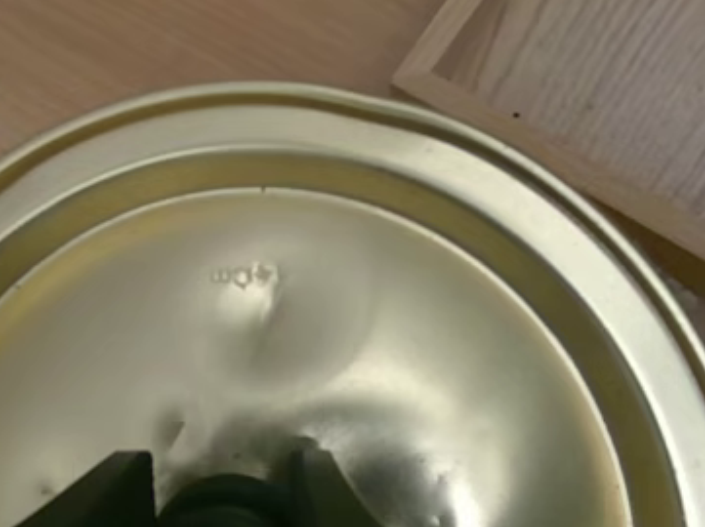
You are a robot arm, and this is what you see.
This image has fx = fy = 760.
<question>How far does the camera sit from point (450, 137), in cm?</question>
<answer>13.6cm.</answer>
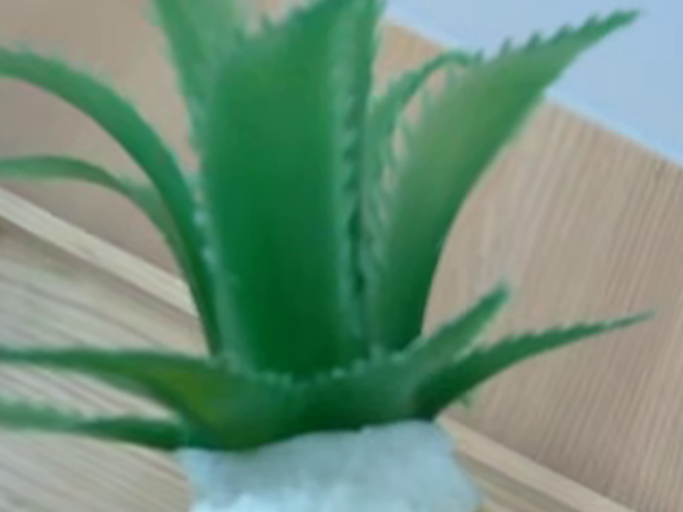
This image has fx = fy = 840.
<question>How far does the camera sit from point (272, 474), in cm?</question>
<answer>8.9cm.</answer>
